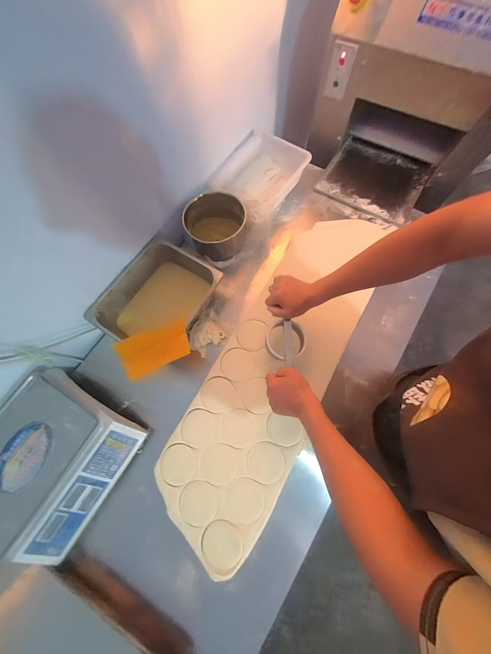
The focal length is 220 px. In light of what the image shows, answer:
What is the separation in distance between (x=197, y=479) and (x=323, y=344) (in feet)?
1.686

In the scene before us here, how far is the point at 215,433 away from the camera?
621mm

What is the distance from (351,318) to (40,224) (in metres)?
0.882

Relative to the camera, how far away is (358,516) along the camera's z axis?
0.292 m

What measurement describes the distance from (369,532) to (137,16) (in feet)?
2.901

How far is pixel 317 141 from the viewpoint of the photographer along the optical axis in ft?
3.551

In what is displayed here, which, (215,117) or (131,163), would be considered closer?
(131,163)

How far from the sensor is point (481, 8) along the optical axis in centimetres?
50.1

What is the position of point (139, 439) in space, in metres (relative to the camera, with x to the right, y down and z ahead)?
(-0.282, 0.299, 0.594)

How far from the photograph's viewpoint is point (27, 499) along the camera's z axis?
515 mm

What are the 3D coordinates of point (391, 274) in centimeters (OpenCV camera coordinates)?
(27.9, -10.1, 42.9)

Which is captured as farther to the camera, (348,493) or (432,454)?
(348,493)

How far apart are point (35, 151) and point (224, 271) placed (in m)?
0.496

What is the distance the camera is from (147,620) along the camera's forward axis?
546mm

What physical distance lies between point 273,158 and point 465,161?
0.627m

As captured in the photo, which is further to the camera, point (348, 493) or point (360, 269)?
point (360, 269)

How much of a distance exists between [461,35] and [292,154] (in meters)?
0.468

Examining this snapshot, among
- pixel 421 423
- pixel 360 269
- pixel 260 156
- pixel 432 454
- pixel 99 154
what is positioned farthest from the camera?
pixel 260 156

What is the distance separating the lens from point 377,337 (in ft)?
2.254

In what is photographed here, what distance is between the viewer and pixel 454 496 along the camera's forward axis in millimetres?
201

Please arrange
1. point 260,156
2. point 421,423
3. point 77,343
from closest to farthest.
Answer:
1. point 421,423
2. point 77,343
3. point 260,156

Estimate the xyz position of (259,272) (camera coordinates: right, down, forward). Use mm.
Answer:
(48, -188, 768)

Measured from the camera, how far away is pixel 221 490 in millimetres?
572
